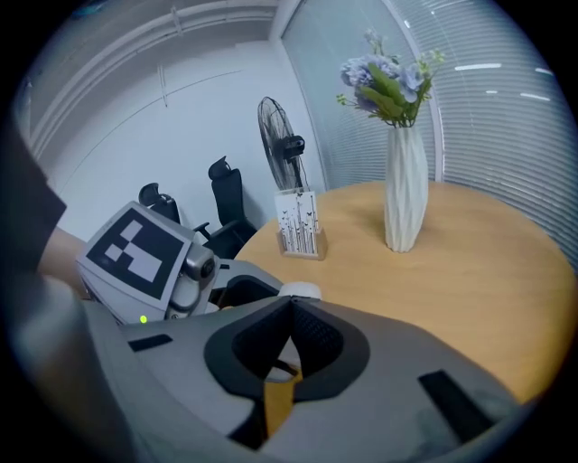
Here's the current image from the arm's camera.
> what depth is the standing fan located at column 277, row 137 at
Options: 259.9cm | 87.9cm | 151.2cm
87.9cm
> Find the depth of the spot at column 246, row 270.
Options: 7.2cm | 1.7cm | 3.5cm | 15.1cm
15.1cm
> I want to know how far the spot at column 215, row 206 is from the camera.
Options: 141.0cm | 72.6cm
141.0cm
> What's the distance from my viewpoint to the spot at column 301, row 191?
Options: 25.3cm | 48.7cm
25.3cm
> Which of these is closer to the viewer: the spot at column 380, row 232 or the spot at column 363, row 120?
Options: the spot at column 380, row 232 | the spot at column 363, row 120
the spot at column 380, row 232
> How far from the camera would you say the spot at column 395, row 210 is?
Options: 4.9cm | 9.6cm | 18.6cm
18.6cm
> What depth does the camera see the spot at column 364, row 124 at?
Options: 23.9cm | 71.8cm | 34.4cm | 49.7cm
71.8cm
